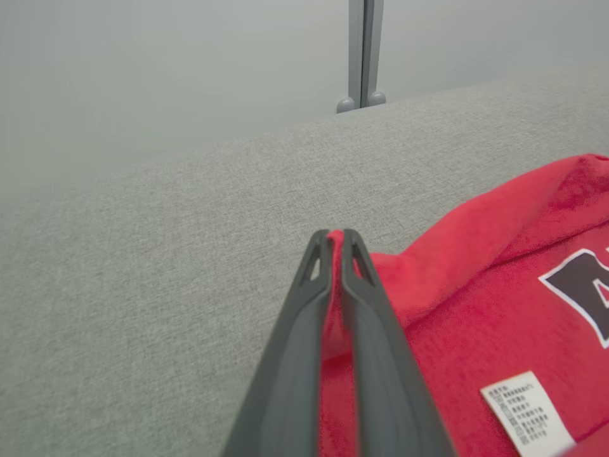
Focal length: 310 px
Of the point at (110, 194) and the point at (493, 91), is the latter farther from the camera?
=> Yes.
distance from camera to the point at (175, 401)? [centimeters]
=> 14.2
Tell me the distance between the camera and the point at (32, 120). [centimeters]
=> 49.8
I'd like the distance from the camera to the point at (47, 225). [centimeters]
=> 24.4
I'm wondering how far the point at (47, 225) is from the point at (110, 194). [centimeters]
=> 4.5
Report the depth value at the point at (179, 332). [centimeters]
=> 16.4
